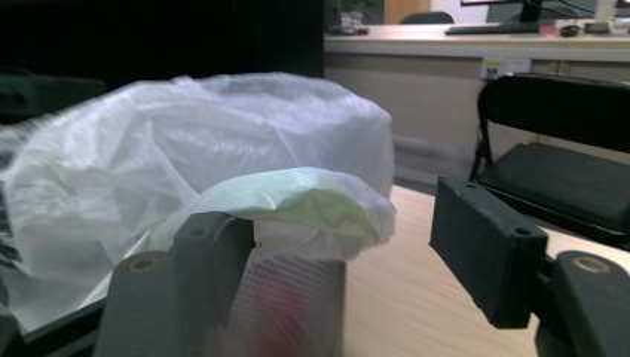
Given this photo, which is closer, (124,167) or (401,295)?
(124,167)

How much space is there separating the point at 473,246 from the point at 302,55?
1625 mm

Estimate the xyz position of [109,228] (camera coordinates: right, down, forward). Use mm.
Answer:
(-95, 23, 148)

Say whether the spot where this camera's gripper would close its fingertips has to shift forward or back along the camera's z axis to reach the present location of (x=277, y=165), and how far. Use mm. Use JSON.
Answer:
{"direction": "forward", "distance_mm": 45}

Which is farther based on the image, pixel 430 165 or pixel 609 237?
pixel 430 165

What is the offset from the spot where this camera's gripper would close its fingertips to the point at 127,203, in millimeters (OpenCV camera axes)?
(-95, 5, 35)

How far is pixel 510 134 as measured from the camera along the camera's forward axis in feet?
4.67

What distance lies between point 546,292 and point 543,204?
1.02m

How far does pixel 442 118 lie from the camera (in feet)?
5.21

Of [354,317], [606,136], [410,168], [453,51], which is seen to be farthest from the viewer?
[410,168]

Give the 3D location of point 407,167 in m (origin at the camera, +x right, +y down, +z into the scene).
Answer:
(0.562, -0.064, 1.946)

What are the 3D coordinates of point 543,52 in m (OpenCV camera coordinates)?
(0.867, -0.475, 1.216)

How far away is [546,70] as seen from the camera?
1.24 meters

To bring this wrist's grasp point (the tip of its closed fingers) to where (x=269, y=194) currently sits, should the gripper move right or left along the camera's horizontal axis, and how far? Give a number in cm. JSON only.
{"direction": "left", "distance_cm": 2.1}

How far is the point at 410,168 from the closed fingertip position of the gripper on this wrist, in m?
1.91

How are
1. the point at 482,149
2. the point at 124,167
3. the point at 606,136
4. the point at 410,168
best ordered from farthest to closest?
the point at 410,168 → the point at 482,149 → the point at 606,136 → the point at 124,167

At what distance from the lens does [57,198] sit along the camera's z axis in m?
0.15

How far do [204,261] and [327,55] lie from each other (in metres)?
1.93

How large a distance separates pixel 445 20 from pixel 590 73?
4.491 feet

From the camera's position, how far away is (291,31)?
5.025 ft

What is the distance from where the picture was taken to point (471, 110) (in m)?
1.48

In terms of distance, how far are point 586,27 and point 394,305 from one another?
4.879ft

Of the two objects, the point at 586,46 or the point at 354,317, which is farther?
the point at 586,46

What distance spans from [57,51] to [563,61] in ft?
5.95

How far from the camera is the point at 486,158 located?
107.8 cm

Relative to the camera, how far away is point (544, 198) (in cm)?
90.1

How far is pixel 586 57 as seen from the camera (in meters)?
1.15
